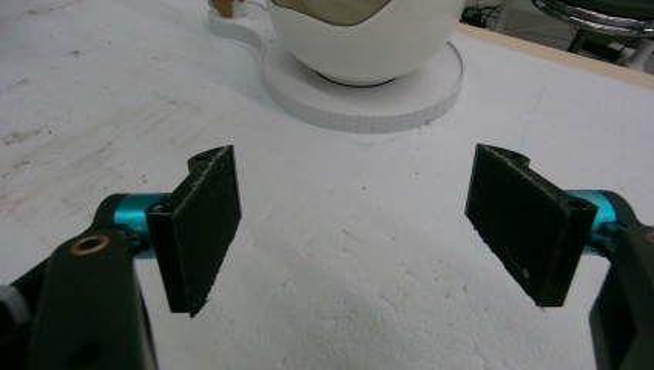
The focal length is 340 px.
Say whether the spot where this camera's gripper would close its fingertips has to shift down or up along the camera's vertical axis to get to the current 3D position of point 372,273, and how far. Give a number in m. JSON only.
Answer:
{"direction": "down", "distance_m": 0.034}

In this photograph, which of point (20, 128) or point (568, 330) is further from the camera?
point (20, 128)

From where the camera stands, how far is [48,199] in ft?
0.632

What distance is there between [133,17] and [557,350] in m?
0.445

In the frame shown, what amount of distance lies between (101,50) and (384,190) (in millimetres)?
295

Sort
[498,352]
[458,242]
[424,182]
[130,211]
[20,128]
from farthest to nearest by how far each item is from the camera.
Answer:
[20,128] > [424,182] > [458,242] > [498,352] > [130,211]

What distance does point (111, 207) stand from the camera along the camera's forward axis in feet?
0.277

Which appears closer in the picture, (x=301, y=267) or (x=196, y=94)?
(x=301, y=267)

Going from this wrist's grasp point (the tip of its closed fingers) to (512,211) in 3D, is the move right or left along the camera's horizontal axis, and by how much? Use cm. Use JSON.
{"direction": "right", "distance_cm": 4.2}

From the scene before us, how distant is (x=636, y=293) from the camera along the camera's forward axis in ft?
0.201

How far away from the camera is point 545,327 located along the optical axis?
0.476 ft

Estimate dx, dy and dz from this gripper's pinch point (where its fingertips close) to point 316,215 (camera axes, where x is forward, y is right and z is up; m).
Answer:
(0.074, -0.014, -0.008)

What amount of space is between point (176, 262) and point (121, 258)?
0.53 inches

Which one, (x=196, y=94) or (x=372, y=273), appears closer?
(x=372, y=273)

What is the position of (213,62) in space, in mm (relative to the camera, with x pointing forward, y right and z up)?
(293, -98, 109)

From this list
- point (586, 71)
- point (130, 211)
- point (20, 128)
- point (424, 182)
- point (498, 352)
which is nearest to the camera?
point (130, 211)

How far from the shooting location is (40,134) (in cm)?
22.9

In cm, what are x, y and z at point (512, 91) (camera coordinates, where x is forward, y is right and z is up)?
(26.9, 15.2, 7.6)

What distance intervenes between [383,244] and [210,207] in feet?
0.340

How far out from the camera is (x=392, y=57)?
0.677 feet

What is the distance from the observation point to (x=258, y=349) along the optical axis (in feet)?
0.459

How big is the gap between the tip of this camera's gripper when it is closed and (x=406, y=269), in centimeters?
6.9

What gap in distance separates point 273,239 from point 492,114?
0.612 feet

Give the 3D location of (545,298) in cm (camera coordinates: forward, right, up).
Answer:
(8.1, 5.4, -2.8)

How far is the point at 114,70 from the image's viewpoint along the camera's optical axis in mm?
284

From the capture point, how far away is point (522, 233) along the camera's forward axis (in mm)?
87

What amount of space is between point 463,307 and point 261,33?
0.896ft
